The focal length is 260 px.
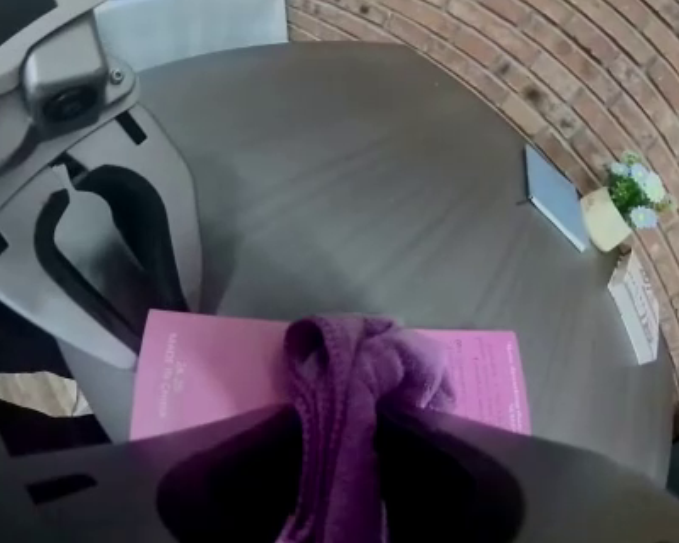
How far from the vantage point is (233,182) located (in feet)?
0.64

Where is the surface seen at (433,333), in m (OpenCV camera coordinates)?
(0.059, 0.039, 0.151)

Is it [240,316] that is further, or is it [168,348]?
[240,316]

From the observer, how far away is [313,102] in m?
0.28

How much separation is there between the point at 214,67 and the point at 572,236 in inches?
23.53

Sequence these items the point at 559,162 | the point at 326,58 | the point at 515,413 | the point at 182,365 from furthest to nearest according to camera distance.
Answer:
1. the point at 559,162
2. the point at 326,58
3. the point at 515,413
4. the point at 182,365

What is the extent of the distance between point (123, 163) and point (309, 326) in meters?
0.11

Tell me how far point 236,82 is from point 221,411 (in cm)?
34.4

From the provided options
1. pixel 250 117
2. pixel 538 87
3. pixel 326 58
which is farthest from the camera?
pixel 538 87

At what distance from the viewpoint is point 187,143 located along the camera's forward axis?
7.90 inches

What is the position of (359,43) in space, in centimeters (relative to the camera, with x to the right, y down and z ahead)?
(4.1, -48.6, 44.0)

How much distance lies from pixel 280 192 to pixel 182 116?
14.4 centimetres

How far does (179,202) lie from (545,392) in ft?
1.09

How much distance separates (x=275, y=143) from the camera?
0.23 metres

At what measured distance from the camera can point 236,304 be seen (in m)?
0.16

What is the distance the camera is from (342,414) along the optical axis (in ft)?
0.29

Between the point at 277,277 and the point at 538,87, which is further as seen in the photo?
the point at 538,87

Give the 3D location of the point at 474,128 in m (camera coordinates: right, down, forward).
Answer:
(0.244, -0.262, 0.399)

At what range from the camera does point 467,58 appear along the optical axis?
47.6cm

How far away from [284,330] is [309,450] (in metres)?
0.06

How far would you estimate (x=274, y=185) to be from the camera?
0.677ft

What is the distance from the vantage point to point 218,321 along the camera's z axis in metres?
0.12
